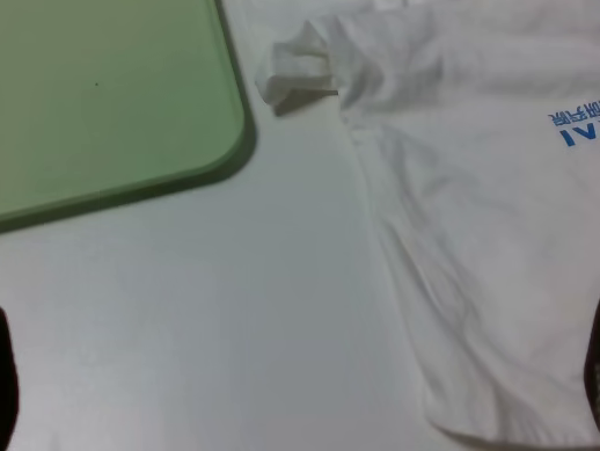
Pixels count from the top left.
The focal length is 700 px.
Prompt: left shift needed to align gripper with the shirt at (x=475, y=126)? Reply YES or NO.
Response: NO

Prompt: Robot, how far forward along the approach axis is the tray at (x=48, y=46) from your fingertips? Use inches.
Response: 13.8in

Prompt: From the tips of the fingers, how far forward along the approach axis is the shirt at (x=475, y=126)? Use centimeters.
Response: 29.0cm

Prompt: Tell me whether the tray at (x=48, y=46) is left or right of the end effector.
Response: left

